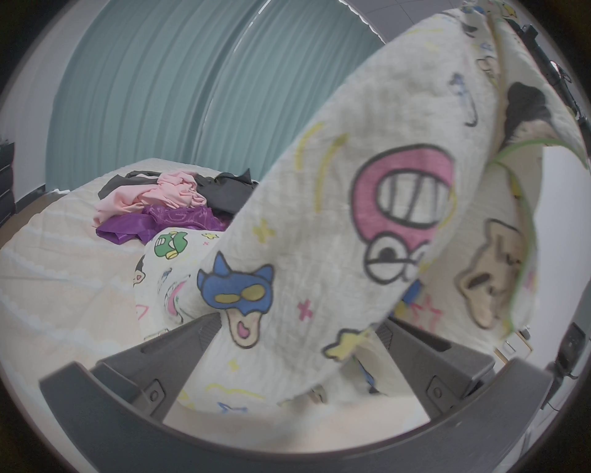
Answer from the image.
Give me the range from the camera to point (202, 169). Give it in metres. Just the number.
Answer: 0.868
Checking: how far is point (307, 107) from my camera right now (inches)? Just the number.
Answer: 51.2
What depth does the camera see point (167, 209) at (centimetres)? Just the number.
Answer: 22.0
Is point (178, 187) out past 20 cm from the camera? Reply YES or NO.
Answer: YES
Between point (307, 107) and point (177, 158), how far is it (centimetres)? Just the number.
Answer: 127.7
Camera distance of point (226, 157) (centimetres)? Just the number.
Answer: 124.4
